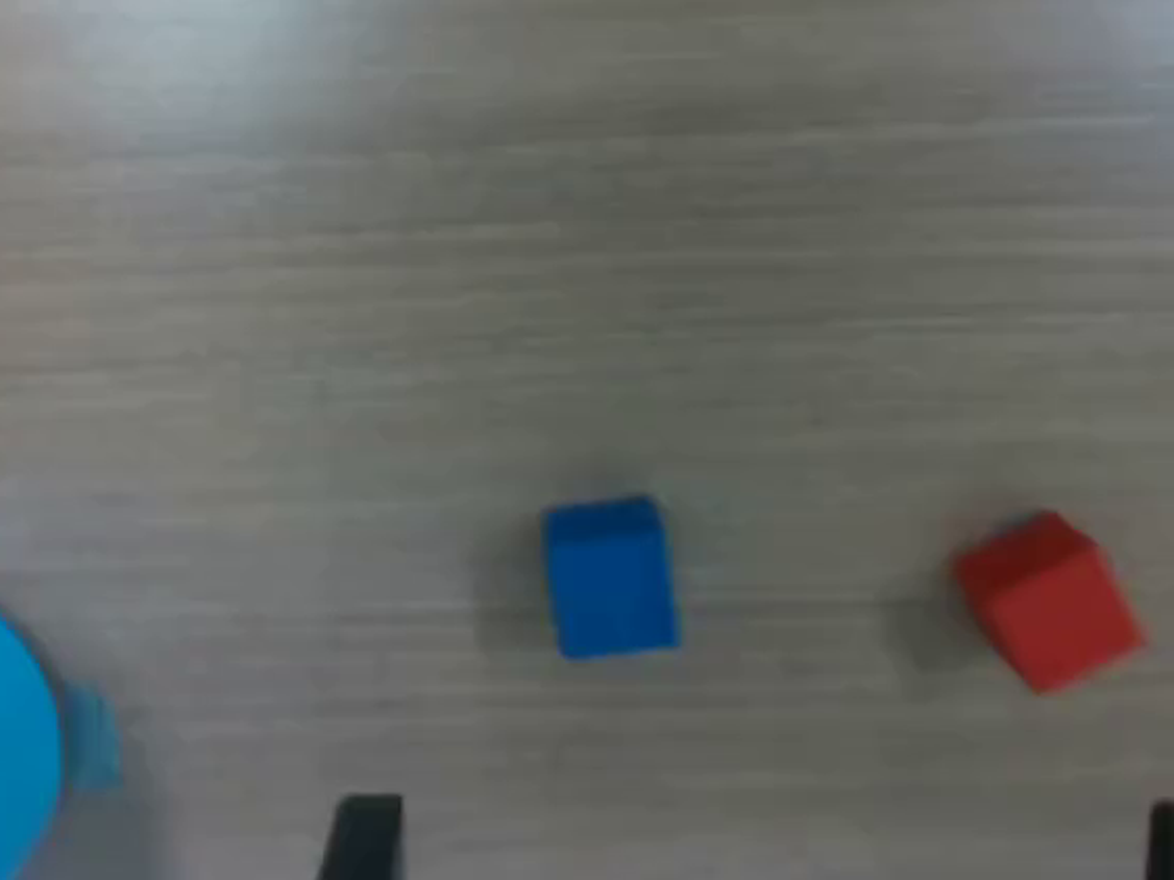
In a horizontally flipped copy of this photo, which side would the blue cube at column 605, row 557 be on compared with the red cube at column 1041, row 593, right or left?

Right

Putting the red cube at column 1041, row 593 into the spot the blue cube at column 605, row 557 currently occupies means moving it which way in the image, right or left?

Left

